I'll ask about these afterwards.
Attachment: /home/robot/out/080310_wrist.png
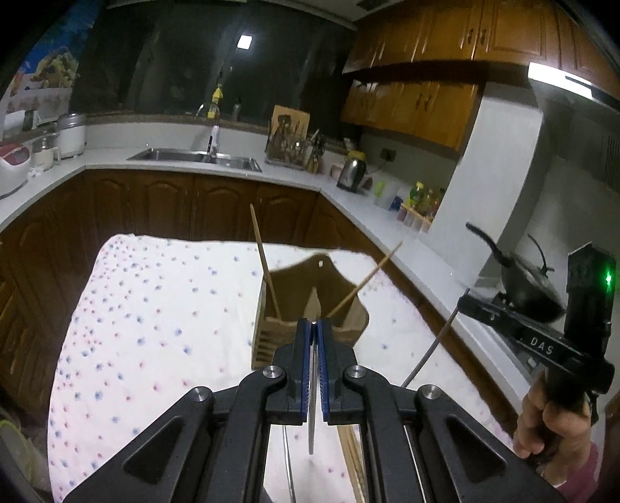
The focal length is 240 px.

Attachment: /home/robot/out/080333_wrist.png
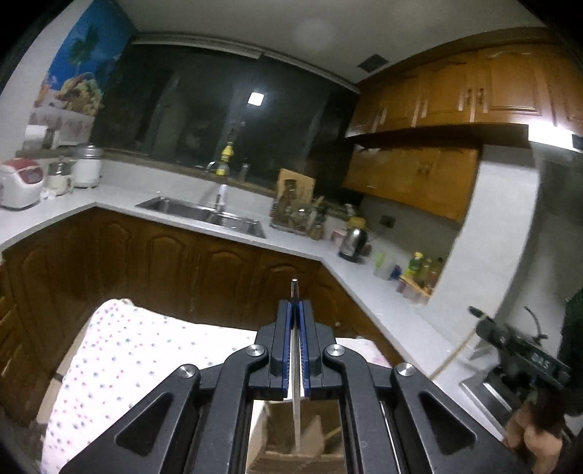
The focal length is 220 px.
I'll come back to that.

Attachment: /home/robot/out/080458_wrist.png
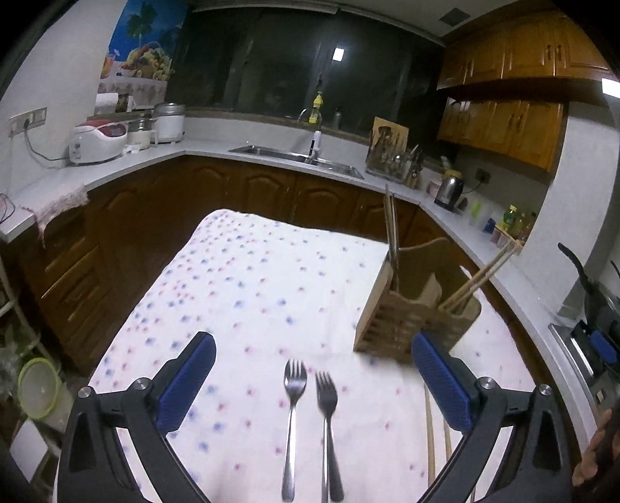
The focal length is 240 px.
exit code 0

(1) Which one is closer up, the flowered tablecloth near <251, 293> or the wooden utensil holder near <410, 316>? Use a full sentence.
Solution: Of the two, the flowered tablecloth near <251, 293> and the wooden utensil holder near <410, 316>, the one nearest the camera is the wooden utensil holder.
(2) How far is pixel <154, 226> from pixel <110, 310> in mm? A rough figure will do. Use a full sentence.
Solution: The Euclidean distance from pixel <154, 226> to pixel <110, 310> measures 515 millimetres.
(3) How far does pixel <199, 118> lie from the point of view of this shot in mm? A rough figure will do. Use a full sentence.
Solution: The distance between the camera and pixel <199, 118> comes out to 1520 millimetres.
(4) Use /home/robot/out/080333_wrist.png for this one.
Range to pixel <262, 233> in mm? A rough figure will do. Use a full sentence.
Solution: Pixel <262, 233> lies at roughly 1375 millimetres from the camera.
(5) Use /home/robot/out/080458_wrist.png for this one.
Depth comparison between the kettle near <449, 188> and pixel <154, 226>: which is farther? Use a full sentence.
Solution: Of the kettle near <449, 188> and pixel <154, 226>, the one with the larger depth is the kettle near <449, 188>.
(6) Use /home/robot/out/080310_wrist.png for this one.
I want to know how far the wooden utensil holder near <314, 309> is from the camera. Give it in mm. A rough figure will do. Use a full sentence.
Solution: Looking through the camera, the wooden utensil holder near <314, 309> is about 319 millimetres away.
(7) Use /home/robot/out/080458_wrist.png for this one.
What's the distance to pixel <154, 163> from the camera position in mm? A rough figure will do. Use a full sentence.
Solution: From the lens, pixel <154, 163> is about 933 millimetres away.
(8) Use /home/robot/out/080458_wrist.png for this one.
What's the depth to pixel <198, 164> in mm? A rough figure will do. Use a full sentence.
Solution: Relative to the camera, pixel <198, 164> sits at a depth of 1212 millimetres.
